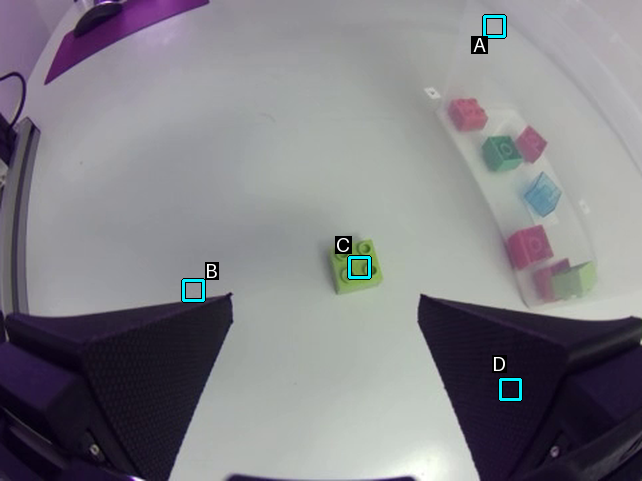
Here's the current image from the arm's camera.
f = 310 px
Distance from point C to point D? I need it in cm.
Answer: It's about 15.9 cm.
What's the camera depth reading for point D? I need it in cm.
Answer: Roughly 5.2 cm.
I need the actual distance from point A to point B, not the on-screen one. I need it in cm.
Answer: It's about 30.2 cm.
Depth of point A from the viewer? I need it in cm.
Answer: I'd estimate 15.3 cm.
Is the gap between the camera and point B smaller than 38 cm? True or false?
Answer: true
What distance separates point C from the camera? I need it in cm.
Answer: Close to 20.9 cm.
